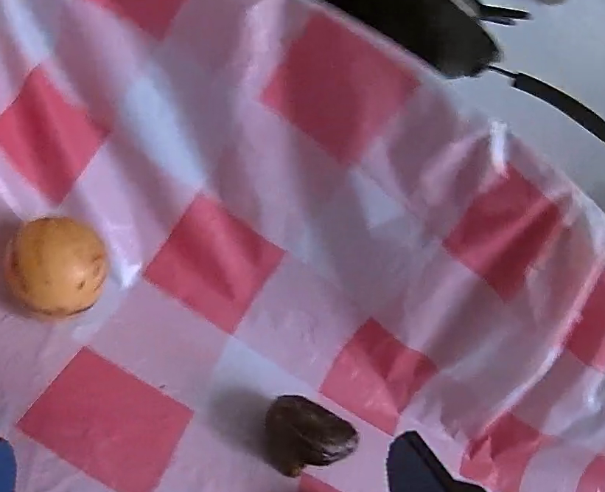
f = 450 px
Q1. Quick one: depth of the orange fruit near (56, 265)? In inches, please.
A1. It's about 6.2 inches away.

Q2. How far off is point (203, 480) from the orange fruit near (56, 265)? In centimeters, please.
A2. Straight line: 10.3 centimeters.

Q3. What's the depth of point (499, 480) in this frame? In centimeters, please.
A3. That's 25.8 centimeters.

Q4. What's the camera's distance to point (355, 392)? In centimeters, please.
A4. Its depth is about 24.8 centimeters.

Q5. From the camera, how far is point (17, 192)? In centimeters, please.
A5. 18.7 centimeters, roughly.

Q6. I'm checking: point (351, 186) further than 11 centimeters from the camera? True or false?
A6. True

